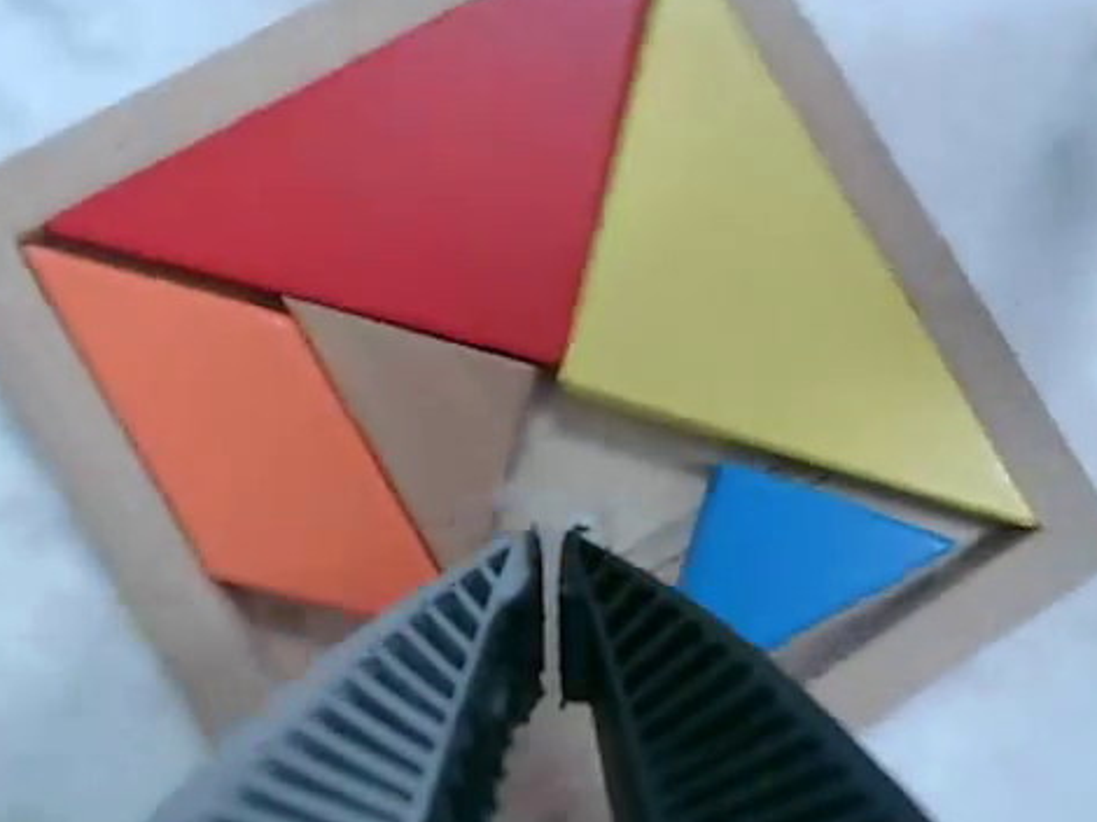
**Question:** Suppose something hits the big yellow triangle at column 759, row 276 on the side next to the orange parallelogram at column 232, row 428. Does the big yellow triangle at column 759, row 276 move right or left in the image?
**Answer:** right

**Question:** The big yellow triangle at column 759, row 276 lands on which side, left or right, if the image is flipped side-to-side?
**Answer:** left

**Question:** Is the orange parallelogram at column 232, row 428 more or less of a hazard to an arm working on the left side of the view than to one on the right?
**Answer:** more

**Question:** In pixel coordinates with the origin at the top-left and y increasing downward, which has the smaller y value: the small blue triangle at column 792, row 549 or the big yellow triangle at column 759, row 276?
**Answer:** the big yellow triangle

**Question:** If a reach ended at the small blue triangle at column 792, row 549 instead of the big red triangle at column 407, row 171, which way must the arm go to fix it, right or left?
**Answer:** left

